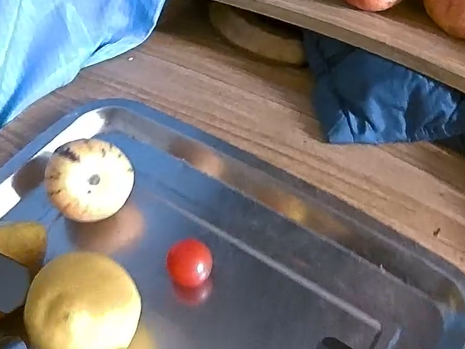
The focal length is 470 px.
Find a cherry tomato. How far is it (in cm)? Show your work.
Position in the image: (189, 262)
Opposite edges: (188, 238), (188, 290)
Size in the image = 290 − 238 = 52 px
Physical size ≈ 2.7 cm
Depth = focal length × physical size ÷ size in the image = 470 × 2.7 ÷ 52 = 24.4 cm
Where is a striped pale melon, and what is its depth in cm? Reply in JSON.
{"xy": [90, 180], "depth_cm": 26.2}
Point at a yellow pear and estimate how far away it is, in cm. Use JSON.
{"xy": [14, 240], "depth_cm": 23.7}
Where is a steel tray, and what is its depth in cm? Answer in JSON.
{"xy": [437, 300], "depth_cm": 23.3}
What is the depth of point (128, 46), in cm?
38.9
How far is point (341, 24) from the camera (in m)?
0.29
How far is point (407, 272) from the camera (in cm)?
24.3
